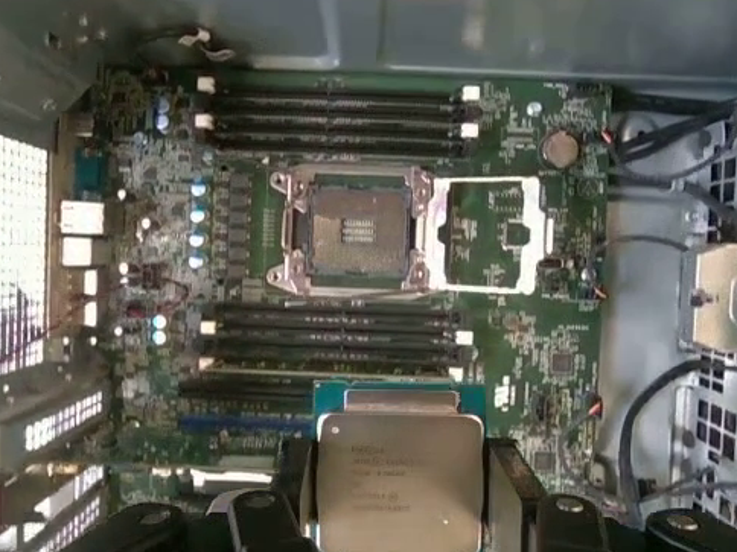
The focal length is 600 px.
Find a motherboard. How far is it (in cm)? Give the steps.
Position in the image: (319, 227)
Edges: (110, 288), (600, 288)
Size in pixels = 600 - 110 = 490 px
True size ~ 28.4 cm
Depth = focal length * true size / size in pixels = 600 * 28.4 / 490 = 34.8 cm
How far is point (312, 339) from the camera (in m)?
0.350
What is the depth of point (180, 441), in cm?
31.8
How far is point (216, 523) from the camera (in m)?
0.110
